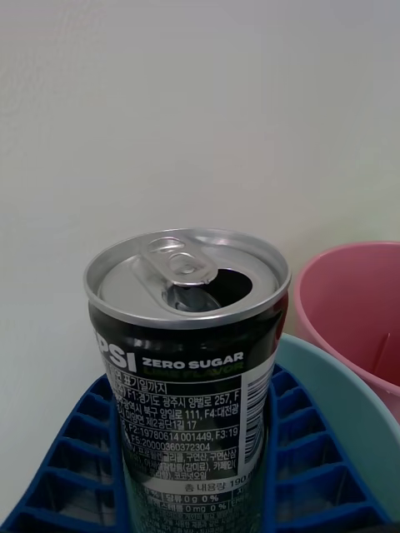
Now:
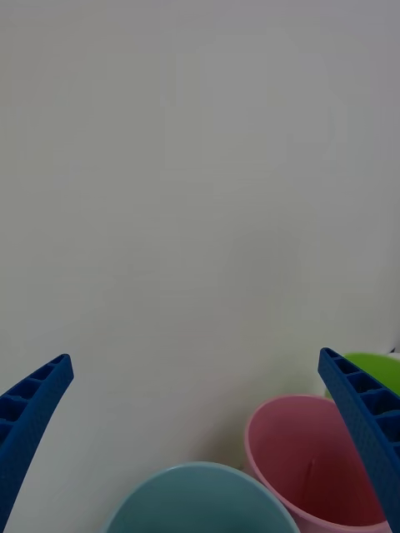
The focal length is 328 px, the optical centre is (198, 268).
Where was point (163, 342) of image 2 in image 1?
[168, 168]
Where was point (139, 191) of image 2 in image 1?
out of view
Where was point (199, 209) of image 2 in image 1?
out of view
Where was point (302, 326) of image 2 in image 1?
[380, 167]
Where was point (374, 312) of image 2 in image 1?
out of view
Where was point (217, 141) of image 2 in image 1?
out of view
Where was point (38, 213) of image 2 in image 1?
out of view
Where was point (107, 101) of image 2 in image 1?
out of view
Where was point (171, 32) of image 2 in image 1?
out of view
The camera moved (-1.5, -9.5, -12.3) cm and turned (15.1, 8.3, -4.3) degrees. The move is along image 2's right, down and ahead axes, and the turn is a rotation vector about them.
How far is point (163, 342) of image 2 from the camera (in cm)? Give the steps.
In image 1: (168, 168)
Lens distortion: small
Corrected for the turn = (168, 168) rotated by (-15.1, -8.3, 4.3) degrees = (126, 253)
Disparity in y = 253 - 342 = -89 px
Pixels from centre = 253 - 268 = -15 px
Depth = (focal length * move down - pixels from centre * move ahead) / disparity = (328 * (-9.5) - (-15) * (-12.3)) / (-89) = (-3116 - 184.5) / (-89) = -3300.5 / (-89) = 37.1 cm
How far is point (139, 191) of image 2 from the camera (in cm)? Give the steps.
In image 1: out of view, so can't triangulate
Depth by eye ≈ 30.5 cm
